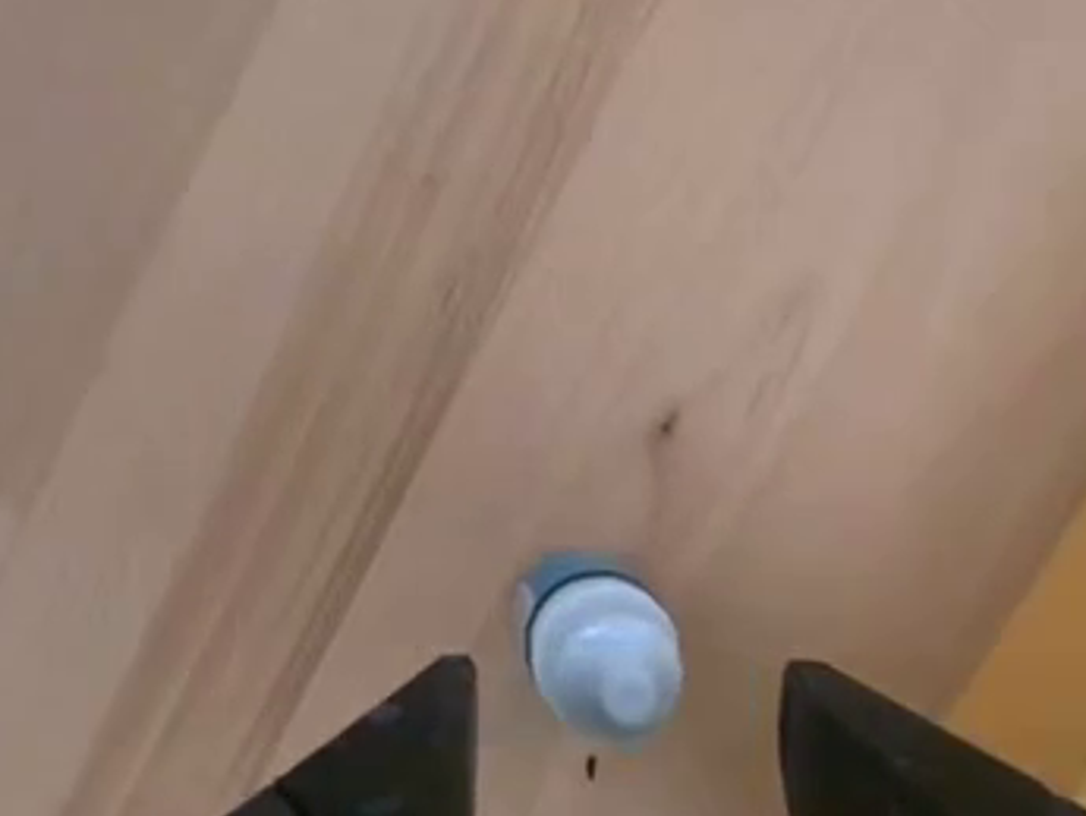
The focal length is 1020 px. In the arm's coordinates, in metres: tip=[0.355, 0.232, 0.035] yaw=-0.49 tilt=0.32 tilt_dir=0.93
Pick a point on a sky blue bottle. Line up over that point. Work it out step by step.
Sky blue bottle: at (599, 647)
Where the gripper would land: (642, 730)
Offset right in the picture ≈ -0.005 m
Offset up in the picture ≈ 0.009 m
Picture right, in the arm's axes = (cos(yaw), sin(yaw)) = (cos(-0.49), sin(-0.49)) = (0.882, -0.471)
Picture up, in the arm's axes = (-sin(yaw), cos(yaw)) = (0.471, 0.882)
Move = offset right · picture right + offset up · picture up = -0.005 · (0.882, -0.471) + 0.009 · (0.471, 0.882) = (0.000, 0.010) m
Target = tip + move = (0.355, 0.232) + (0.000, 0.010) = (0.355, 0.242) m
Length of the move = √(0.000² + 0.010²) = 0.010 m
Lined up before the move (within 0.02 m)? 0.010 < 0.02, so yes
